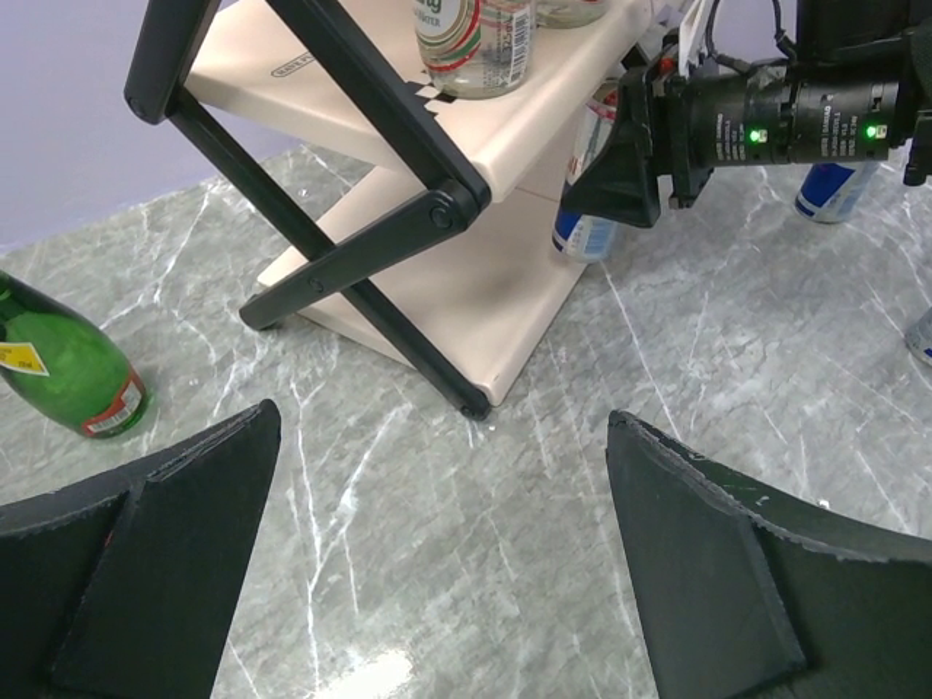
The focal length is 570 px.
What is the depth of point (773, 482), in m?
0.415
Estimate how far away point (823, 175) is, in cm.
54.6
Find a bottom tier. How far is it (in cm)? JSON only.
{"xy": [484, 291], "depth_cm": 50.2}
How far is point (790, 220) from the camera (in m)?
0.581
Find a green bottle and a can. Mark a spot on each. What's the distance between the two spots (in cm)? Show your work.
Green bottle: at (60, 363), depth ≈ 38.4 cm
Can: at (833, 188), depth ≈ 54.5 cm
Difference across the image ≈ 65.4 cm
Depth difference = 54.5 - 38.4 = 16.1 cm
Straight-line distance = √(difference across the image² + depth difference²) = √(65.4² + 16.1²) = 67.4 cm
